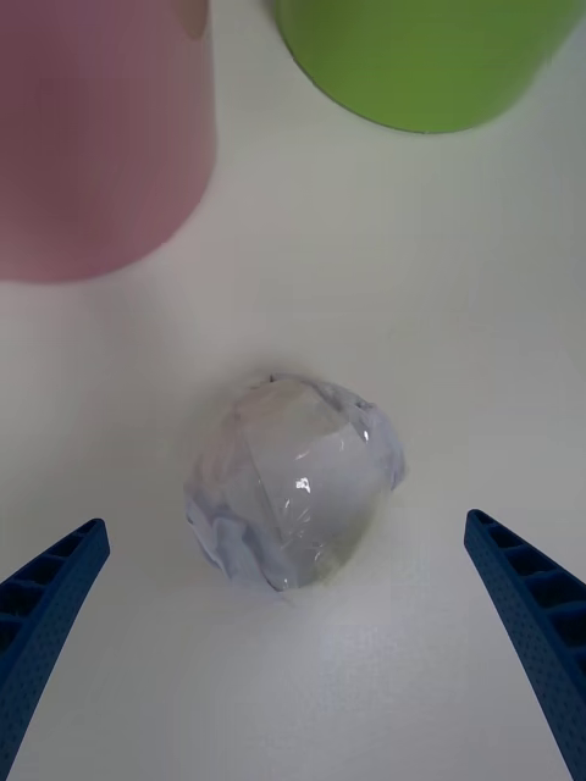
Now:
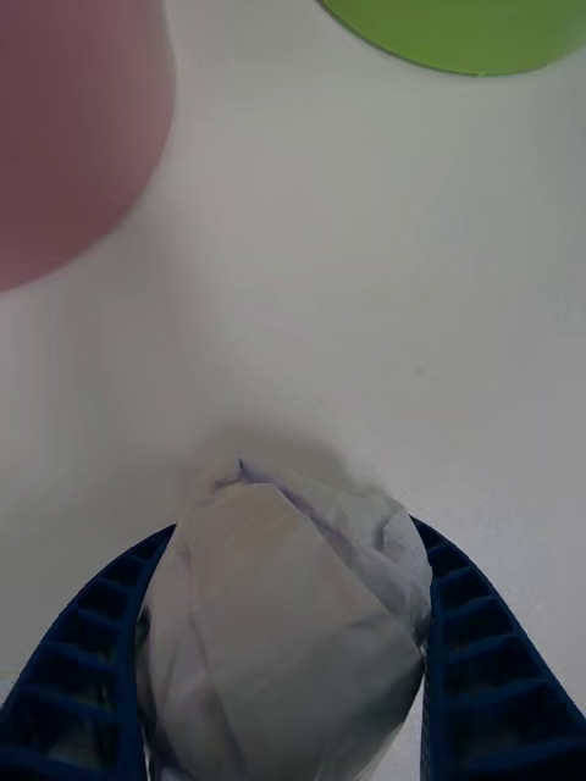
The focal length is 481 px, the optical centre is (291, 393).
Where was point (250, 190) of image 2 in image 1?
[268, 210]
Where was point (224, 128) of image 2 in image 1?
[249, 168]
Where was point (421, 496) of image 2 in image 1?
[390, 418]
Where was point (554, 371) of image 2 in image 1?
[485, 334]
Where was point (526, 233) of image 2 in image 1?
[464, 240]
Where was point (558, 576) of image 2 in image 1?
[489, 475]
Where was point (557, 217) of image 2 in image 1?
[486, 229]
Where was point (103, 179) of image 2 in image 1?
[173, 200]
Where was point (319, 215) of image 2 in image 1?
[316, 227]
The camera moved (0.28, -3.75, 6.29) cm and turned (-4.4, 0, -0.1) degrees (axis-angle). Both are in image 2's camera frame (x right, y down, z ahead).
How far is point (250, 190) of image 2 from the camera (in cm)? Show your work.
Same point in image 1: (268, 210)
Lens distortion: small
With the camera's turn undone = (268, 210) rotated by (4.4, 0, 0.1) degrees = (268, 166)
Shift in y = 166 − 190 = -24 px
Pixels from centre = 166 − 393 = -227 px
Depth = (focal length × move down − pixels from centre × move ahead) / shift = (481 × (-3.75) − (-227) × 6.29) / (-24) = (-1803.75 − (-1427.83)) / (-24) = -375.92 / (-24) = 15.7 cm
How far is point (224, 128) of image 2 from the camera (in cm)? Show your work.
Same point in image 1: (249, 168)
Lens distortion: small
With the camera's turn undone = (249, 168) rotated by (4.4, 0, 0.1) degrees = (248, 121)
Shift in x = 248 − 224 = 24 px
Pixels from centre = 248 − 291 = -43 px
Depth = (focal length × move right − pixels from centre × move ahead) / shift = (481 × 0.28 − (-43) × 6.29) / 24 = (134.68 − (-270.47)) / 24 = 405.15 / 24 = 16.9 cm
